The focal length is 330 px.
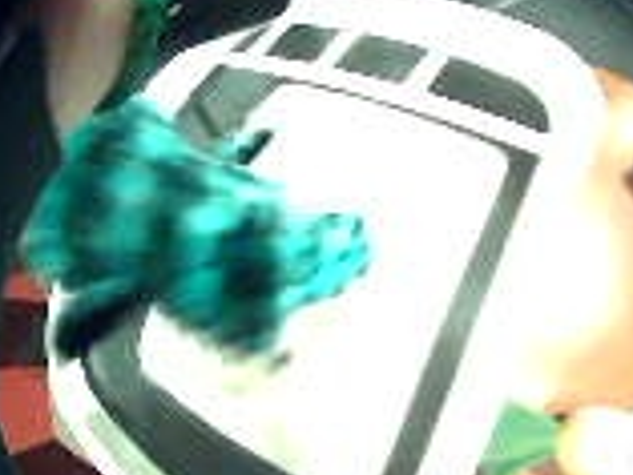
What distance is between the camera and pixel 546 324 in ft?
0.659

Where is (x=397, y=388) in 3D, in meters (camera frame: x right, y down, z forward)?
(0.046, 0.097, 0.193)

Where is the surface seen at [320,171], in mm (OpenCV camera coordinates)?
(1, -47, 237)

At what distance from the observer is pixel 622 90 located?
0.770 feet

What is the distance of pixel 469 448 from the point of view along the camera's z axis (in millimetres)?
98

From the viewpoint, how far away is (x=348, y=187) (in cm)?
22.8

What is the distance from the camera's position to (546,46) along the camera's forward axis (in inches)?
5.17

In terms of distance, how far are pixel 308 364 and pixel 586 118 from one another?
228 millimetres

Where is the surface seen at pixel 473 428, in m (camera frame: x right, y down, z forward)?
(0.053, 0.073, 0.100)

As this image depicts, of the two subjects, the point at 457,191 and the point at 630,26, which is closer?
the point at 457,191

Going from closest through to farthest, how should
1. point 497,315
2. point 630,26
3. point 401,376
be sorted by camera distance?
1. point 497,315
2. point 401,376
3. point 630,26

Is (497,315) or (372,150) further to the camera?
(372,150)

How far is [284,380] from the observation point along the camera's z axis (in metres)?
0.222

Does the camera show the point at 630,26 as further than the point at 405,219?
Yes

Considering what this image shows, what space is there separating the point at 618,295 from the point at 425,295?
0.559ft

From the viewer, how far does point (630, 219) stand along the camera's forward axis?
19.5 cm

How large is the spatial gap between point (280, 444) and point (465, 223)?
0.206 meters

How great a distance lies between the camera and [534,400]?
0.613ft

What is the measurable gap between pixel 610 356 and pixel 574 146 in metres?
0.182

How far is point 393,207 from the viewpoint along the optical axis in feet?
0.719

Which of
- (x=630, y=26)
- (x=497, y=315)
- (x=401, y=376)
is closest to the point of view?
(x=497, y=315)

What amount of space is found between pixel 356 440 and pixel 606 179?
12.18 inches

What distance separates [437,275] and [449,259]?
0.013 meters
